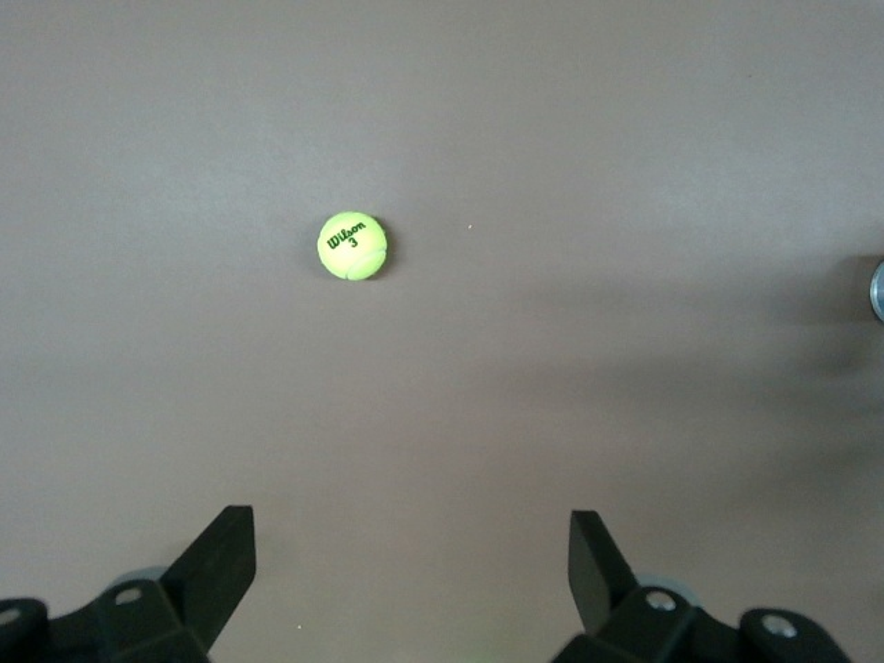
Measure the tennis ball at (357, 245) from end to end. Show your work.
Actual size ≈ 6.6 cm
Opposite edges: (318, 245), (386, 245)
Apparent size = 386 - 318 = 68 px
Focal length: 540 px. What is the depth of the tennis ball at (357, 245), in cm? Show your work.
Distance from the camera = focal length × actual size / apparent size = 540 × 6.6 / 68 = 52.4 cm
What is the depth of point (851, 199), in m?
0.566
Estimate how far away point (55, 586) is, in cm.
64.8
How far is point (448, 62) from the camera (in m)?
0.540
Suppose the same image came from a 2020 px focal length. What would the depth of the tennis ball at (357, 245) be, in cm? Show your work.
Distance from the camera = focal length × actual size / apparent size = 2020 × 6.6 / 68 = 196.1 cm
